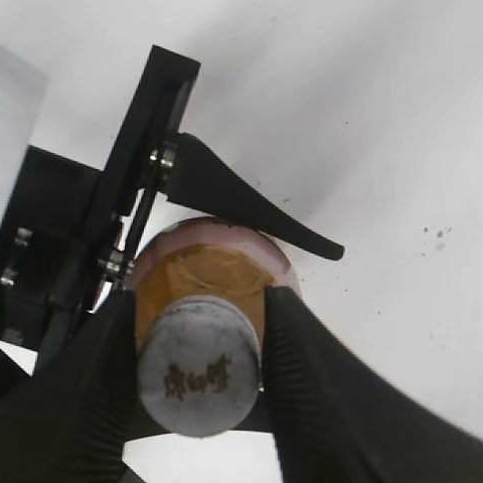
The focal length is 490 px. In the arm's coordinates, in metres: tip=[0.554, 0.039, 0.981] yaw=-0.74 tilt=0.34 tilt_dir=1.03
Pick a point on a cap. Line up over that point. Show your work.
Cap: at (198, 377)
Where the gripper would land: (202, 326)
Error right in the picture ≈ -0.001 m
Error up in the picture ≈ -0.008 m
Picture right, in the arm's axes = (cos(yaw), sin(yaw)) = (cos(-0.74), sin(-0.74)) = (0.738, -0.674)
Picture up, in the arm's axes = (-sin(yaw), cos(yaw)) = (0.674, 0.738)
Move = error right × picture right + error up × picture up = -0.001 × (0.738, -0.674) + (-0.008) × (0.674, 0.738) = (-0.006, -0.005) m
New position = tip + move = (0.554, 0.039) + (-0.006, -0.005) = (0.548, 0.034) m
Length of the move = √((-0.006)² + (-0.005)²) = 0.008 m
Lined up to begin with (within 0.02 m)? 0.008 < 0.02, so yes
